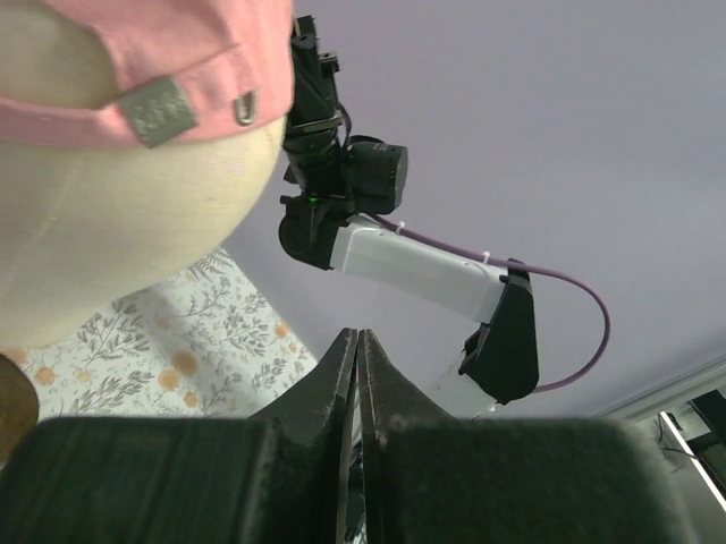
1. Tell me how far into the scene point x=692, y=270 sits, measured from the camera.
671 mm.
2. Ranking point x=368, y=42 and point x=317, y=152 by distance from the camera, which comes out farther?
Point x=368, y=42.
3. Camera distance of point x=465, y=18?
649 mm.
4. What's the distance between point x=368, y=42 and point x=641, y=311?
621 mm.
